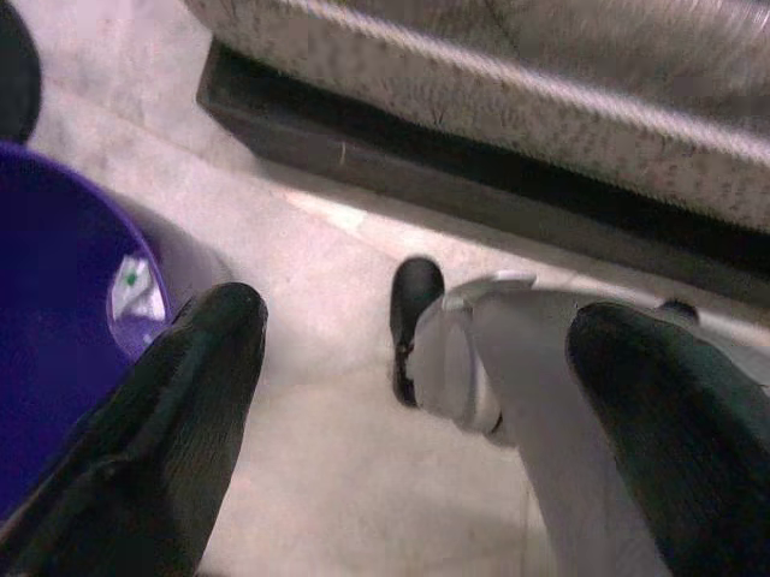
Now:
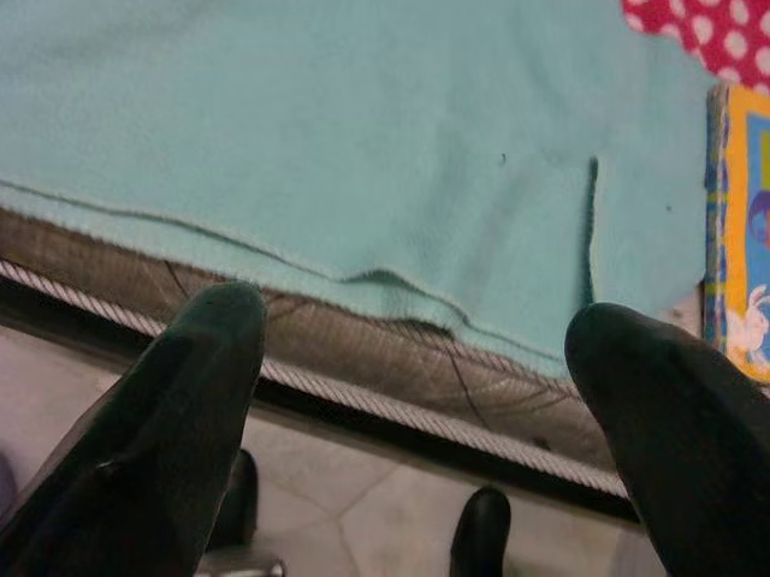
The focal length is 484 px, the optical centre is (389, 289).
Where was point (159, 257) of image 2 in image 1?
out of view
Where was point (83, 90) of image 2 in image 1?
out of view
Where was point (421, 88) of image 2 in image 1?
out of view
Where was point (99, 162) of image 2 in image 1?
out of view
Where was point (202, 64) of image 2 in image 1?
out of view
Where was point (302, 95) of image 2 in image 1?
out of view
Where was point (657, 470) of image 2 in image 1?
on the gripper
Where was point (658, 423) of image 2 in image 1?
on the gripper
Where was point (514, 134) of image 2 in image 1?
out of view
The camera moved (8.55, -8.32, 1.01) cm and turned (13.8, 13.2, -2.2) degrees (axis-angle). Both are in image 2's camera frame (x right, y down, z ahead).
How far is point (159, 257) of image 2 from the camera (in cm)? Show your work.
Match in image 1: out of view, so can't triangulate
Estimated depth ≈ 22.0 cm
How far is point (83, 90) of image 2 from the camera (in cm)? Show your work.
Match in image 1: out of view, so can't triangulate
Estimated depth ≈ 21.4 cm
